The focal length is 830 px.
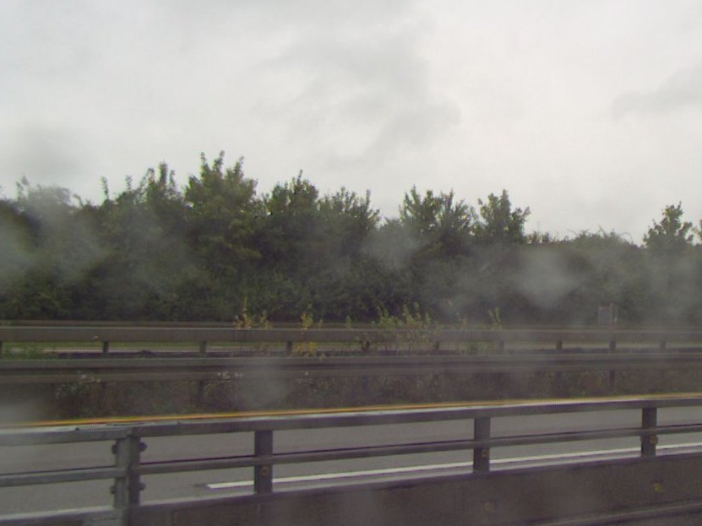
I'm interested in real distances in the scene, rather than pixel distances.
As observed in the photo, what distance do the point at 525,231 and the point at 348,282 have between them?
59.7 ft

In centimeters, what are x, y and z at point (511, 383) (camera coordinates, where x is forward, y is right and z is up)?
(1437, 284, -204)

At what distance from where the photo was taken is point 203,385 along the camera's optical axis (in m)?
12.9

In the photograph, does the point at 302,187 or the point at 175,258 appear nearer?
the point at 175,258

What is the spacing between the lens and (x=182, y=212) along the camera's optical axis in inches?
1570

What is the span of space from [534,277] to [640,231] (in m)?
12.8

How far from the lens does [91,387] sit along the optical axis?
12.0m

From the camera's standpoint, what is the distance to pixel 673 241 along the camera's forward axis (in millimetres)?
52525

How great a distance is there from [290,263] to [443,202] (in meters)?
9.78

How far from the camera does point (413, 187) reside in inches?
1749

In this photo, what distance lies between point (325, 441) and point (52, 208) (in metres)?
32.0

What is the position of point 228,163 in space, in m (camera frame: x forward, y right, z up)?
(40.91, -5.72, 4.57)

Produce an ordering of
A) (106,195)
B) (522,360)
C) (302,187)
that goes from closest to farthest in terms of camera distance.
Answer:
(522,360), (106,195), (302,187)

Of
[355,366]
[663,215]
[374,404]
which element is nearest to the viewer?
[374,404]

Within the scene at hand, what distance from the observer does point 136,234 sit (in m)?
38.5

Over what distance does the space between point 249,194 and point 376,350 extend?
91.4ft

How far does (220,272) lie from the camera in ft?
127

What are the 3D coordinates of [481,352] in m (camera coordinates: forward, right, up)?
(14.12, 2.26, -1.48)

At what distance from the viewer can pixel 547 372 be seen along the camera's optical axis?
15.3 m

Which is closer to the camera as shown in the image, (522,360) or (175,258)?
(522,360)

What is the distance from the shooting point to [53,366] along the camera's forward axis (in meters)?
11.5

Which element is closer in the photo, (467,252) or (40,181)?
(40,181)

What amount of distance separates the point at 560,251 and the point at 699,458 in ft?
133
